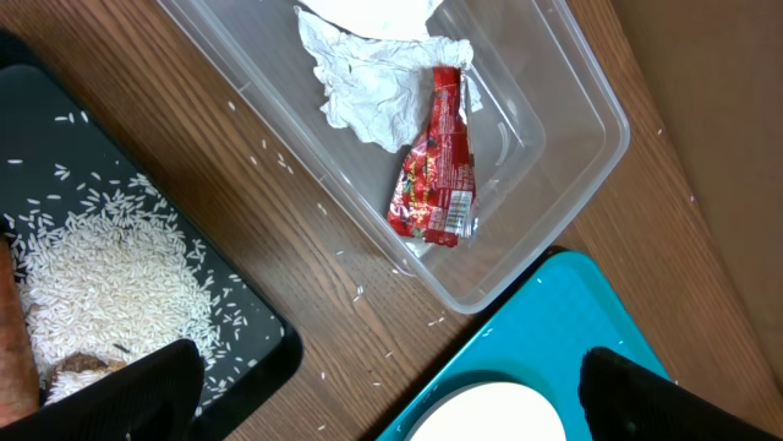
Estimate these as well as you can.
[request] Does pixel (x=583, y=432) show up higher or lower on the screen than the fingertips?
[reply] lower
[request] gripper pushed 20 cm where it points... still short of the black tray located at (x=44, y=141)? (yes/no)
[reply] no
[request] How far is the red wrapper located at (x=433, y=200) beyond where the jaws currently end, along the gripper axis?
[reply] 21.9 cm
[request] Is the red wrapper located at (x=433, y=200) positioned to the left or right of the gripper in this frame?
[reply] right
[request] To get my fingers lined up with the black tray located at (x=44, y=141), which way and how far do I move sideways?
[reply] 21.6 cm to the left
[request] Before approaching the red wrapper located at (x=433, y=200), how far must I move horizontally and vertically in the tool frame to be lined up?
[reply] 3.3 cm to the right, then 5.1 cm down
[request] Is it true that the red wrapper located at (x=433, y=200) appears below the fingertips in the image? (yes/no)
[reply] no
